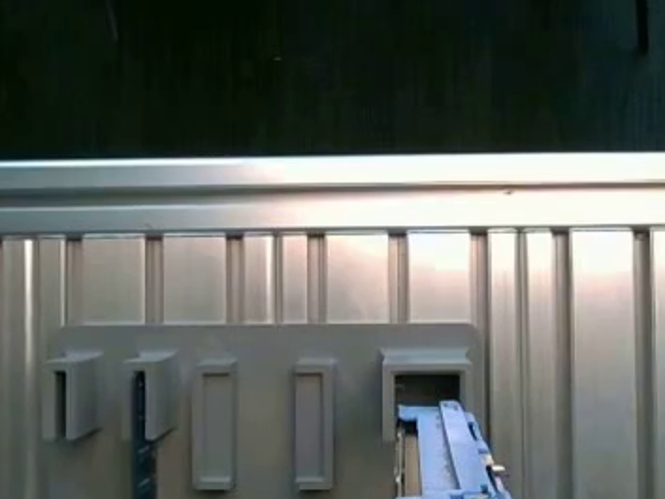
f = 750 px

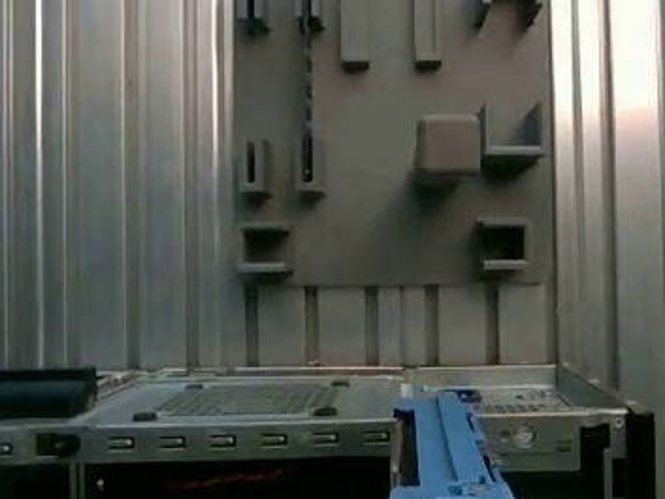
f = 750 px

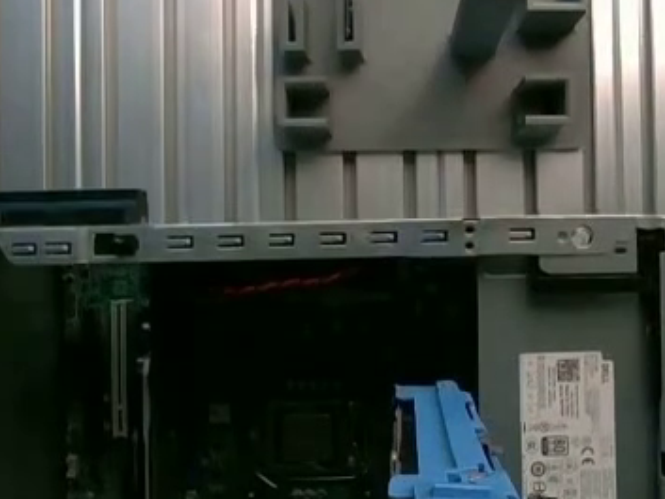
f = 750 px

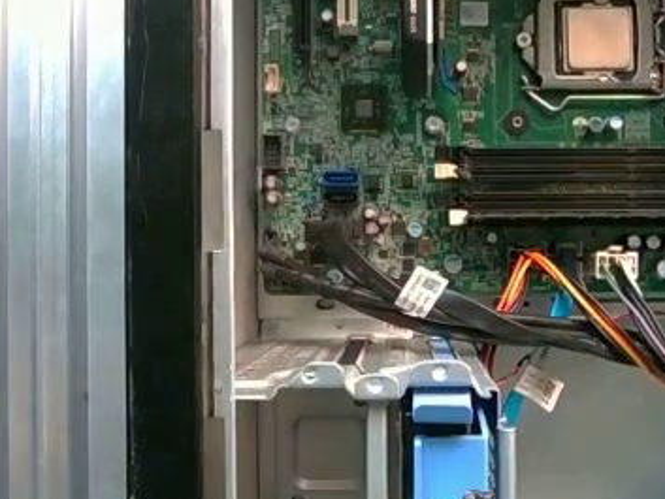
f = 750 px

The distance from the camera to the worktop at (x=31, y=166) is 38 centimeters.
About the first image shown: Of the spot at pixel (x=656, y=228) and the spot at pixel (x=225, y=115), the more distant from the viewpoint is the spot at pixel (x=225, y=115).
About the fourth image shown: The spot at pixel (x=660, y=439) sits 35 centimeters from the camera.
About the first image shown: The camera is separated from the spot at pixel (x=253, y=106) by 117 centimeters.
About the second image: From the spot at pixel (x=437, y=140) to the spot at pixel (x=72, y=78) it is 29 centimeters.
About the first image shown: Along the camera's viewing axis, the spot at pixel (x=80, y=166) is 37 centimeters out.
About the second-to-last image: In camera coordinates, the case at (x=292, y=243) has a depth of 32 centimeters.
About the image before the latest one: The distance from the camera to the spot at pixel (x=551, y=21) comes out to 46 centimeters.
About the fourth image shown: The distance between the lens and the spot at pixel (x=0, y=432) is 38 centimeters.
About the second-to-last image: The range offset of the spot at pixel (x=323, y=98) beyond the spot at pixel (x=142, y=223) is 11 centimeters.
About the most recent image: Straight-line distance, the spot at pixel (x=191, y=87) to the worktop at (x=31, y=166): 22 centimeters.
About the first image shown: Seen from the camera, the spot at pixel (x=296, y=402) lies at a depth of 35 centimeters.
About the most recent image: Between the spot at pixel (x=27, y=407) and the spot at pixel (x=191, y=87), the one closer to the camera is the spot at pixel (x=191, y=87).
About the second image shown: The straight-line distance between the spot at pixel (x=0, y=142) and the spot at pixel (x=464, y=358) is 34 centimeters.
